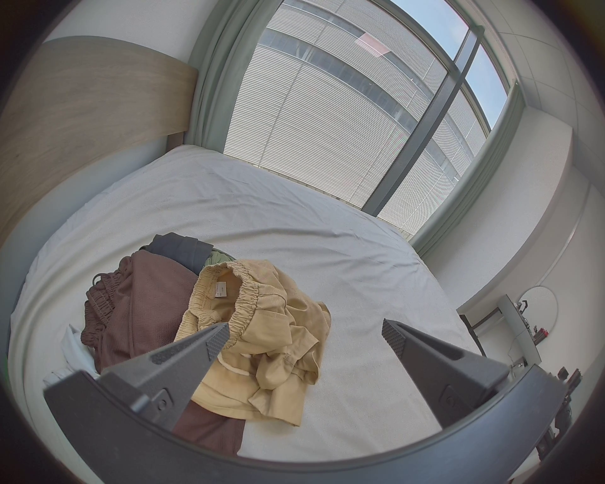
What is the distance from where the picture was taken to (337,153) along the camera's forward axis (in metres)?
1.17

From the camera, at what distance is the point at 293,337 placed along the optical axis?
27.9cm

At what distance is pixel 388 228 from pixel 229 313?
1.42 meters

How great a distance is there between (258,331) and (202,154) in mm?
998

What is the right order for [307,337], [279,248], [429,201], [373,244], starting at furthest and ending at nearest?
[429,201] → [373,244] → [279,248] → [307,337]

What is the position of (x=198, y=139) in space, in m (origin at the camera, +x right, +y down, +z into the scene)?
(-0.657, -0.657, 0.824)

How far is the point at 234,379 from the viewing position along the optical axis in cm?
19.7

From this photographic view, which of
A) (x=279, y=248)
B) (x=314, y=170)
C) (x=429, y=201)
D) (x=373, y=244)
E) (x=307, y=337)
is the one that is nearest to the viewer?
(x=307, y=337)

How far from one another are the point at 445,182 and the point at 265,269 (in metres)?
1.97

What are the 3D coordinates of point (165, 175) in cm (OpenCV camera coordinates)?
(-54.2, -26.5, 50.3)

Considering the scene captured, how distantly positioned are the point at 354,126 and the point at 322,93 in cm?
34.2

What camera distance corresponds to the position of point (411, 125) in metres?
1.04

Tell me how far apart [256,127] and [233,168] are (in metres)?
0.42

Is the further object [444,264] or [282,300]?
[444,264]

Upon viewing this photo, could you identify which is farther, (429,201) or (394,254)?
(429,201)

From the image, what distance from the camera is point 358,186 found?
1.38 metres

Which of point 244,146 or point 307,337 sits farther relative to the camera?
point 244,146

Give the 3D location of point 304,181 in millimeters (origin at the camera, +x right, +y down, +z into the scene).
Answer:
(22, -497, 1299)

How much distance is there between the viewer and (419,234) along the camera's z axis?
1581 millimetres

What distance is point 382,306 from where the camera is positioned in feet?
1.71

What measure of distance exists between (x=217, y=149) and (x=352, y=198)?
1.17 meters

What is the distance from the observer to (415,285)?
77.0cm

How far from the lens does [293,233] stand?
0.60 meters
